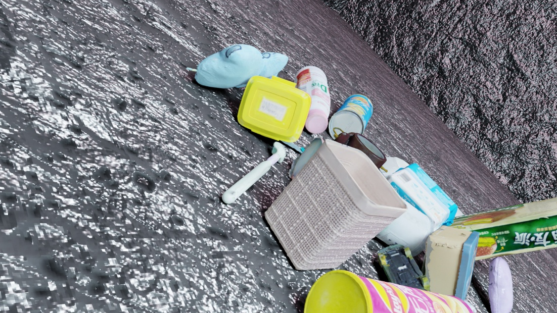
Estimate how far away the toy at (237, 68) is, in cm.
65.5
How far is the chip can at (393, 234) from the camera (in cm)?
64.6
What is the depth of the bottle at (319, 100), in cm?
87.4
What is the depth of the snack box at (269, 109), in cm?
65.3
